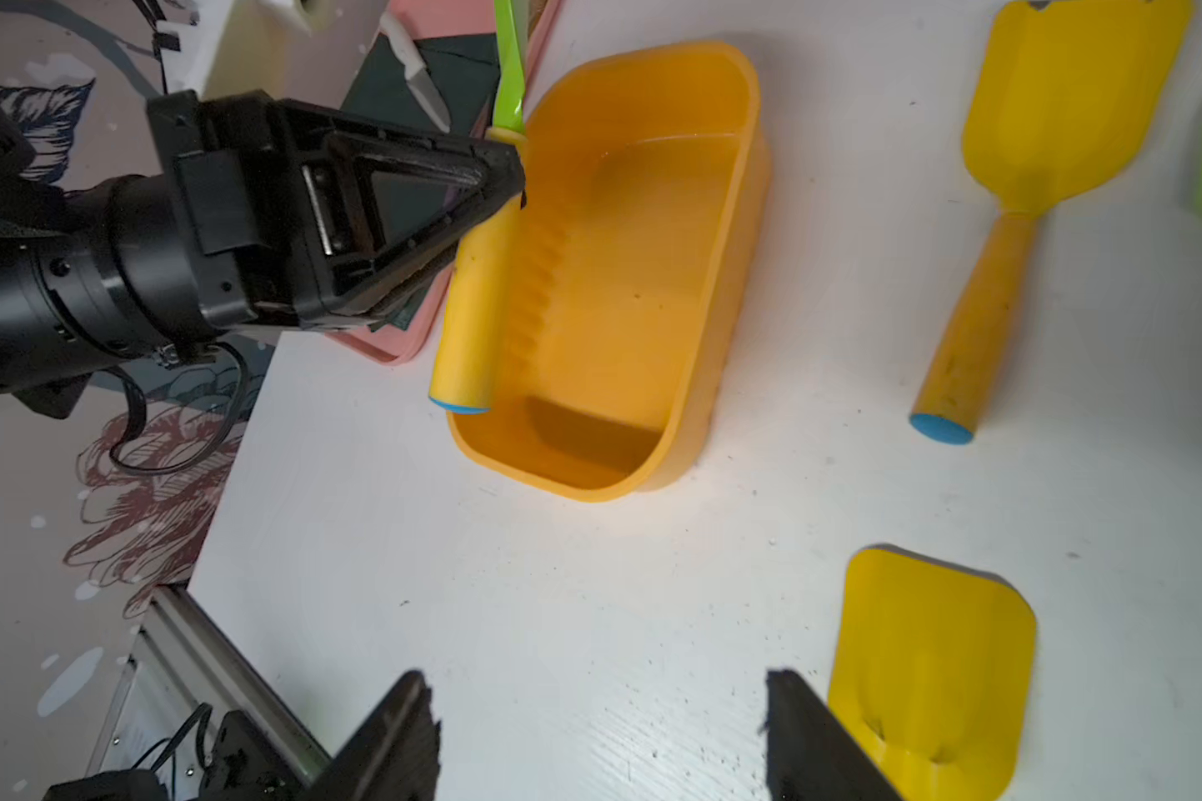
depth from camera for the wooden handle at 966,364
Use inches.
9.3
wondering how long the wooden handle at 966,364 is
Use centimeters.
10.7
